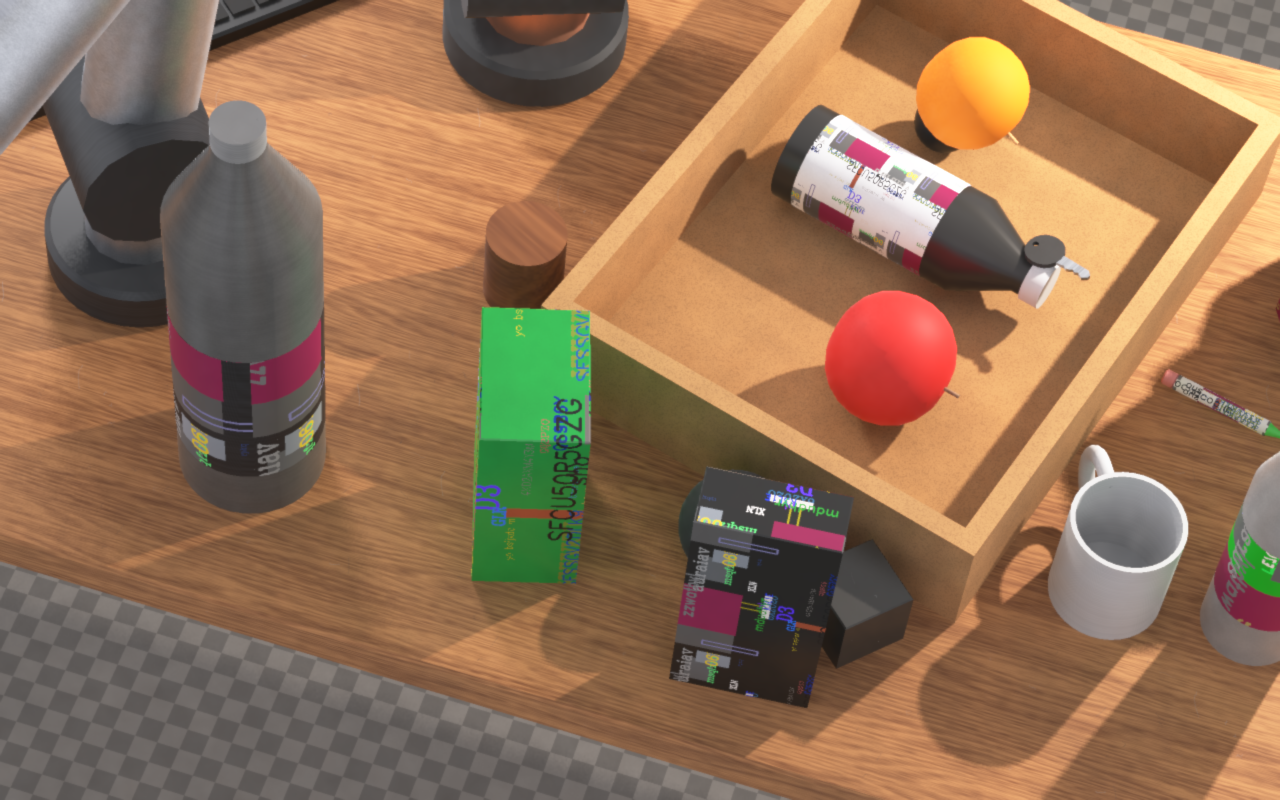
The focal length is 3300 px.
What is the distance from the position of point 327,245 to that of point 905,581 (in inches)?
16.82

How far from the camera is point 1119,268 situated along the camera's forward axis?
6.915 ft

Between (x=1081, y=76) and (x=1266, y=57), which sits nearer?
(x=1081, y=76)

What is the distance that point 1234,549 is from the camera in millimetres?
1889

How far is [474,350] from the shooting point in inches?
80.28

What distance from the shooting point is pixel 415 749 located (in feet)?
9.609

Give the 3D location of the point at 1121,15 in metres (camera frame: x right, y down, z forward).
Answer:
(0.508, -0.406, 3.485)

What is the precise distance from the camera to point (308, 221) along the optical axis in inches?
70.15

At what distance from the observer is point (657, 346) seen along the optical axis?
204.7 cm

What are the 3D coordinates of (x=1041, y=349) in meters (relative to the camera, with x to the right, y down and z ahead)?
(0.251, -0.032, 2.067)

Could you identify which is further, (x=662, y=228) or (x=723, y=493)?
(x=662, y=228)

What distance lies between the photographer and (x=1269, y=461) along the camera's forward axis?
184.9 cm

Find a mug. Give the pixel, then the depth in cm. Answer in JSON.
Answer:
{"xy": [1116, 550], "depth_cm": 198.4}

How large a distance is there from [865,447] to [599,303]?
7.27 inches

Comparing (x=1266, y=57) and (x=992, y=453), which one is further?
(x=1266, y=57)

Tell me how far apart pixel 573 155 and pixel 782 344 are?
19.6 cm

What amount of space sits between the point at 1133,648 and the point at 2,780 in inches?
50.14

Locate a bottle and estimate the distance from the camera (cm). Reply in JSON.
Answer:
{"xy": [246, 318], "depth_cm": 179.9}

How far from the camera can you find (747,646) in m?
1.868
